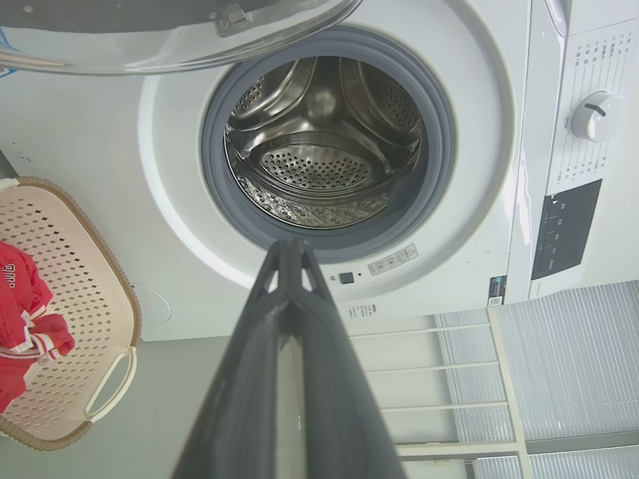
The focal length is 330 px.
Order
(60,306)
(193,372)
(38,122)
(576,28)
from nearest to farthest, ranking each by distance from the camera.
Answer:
(576,28) < (38,122) < (60,306) < (193,372)

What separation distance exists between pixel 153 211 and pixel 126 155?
9.3 cm

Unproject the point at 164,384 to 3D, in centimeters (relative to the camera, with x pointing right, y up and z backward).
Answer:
(-37.5, -35.0, -76.7)

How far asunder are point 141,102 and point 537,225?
0.57 meters

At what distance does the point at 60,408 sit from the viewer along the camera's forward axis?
1.343ft

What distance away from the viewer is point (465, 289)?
1.792ft

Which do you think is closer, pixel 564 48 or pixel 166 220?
pixel 564 48

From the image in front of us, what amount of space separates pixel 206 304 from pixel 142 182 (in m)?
0.25

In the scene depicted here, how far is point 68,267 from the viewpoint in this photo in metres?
0.48

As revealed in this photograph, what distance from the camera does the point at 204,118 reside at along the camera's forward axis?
0.42 m

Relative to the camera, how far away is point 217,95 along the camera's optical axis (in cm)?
40.4

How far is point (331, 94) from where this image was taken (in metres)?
0.76

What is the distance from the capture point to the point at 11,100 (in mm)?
397

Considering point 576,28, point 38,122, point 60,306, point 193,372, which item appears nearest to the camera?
point 576,28

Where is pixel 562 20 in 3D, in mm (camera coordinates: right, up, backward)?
(259, 233, -343)

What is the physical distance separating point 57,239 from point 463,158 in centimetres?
58.7

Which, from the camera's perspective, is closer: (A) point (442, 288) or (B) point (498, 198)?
(B) point (498, 198)

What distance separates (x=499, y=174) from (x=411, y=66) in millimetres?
187

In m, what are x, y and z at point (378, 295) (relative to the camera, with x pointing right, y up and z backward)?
(0.099, -0.095, -0.571)

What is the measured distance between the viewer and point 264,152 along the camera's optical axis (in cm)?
85.1

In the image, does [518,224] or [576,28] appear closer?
[576,28]

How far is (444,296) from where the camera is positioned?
21.86 inches

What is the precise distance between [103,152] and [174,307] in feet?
1.01
